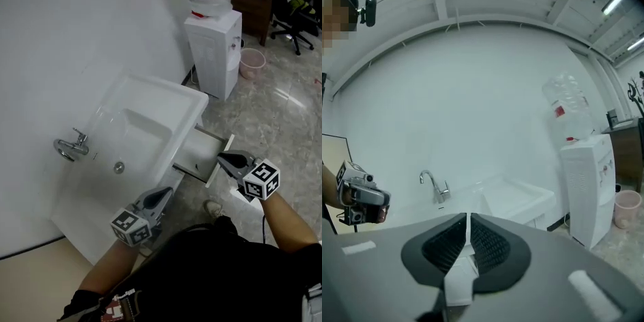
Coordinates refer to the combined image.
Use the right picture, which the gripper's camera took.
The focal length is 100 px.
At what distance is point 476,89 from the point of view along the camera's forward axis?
2.662ft

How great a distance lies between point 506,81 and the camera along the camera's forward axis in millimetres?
852

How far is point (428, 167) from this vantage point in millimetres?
743

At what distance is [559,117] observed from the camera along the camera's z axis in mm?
625

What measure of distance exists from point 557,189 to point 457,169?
3.115ft

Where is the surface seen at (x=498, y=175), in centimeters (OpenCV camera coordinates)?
(12.8, 11.0, 81.8)

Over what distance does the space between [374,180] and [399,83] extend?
3.359 ft

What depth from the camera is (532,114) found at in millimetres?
873

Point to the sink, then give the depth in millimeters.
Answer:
(515, 196), 445 millimeters

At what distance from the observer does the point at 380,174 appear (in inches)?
26.53

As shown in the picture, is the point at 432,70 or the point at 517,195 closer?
the point at 517,195

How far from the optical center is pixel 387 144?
0.692m

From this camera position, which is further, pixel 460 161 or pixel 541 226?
pixel 460 161

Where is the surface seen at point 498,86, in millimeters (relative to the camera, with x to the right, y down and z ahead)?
(156, -676, 838)

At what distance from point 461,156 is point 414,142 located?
41.4cm

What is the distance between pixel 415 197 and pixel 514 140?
95.7cm

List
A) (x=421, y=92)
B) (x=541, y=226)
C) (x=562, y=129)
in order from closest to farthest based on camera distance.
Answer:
(x=541, y=226)
(x=562, y=129)
(x=421, y=92)

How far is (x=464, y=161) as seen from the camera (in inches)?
30.85
